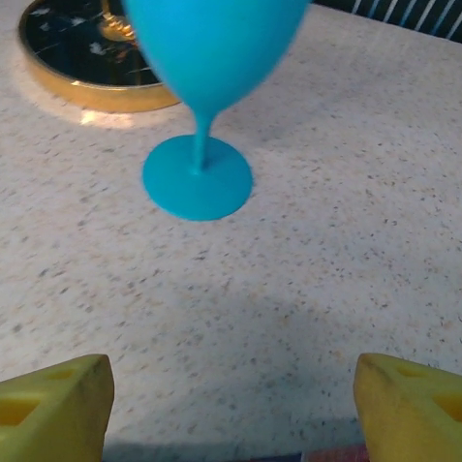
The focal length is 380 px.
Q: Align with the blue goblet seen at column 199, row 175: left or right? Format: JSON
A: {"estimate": "left"}
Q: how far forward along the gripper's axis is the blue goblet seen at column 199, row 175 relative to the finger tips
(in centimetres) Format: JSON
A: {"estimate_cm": 17.4}
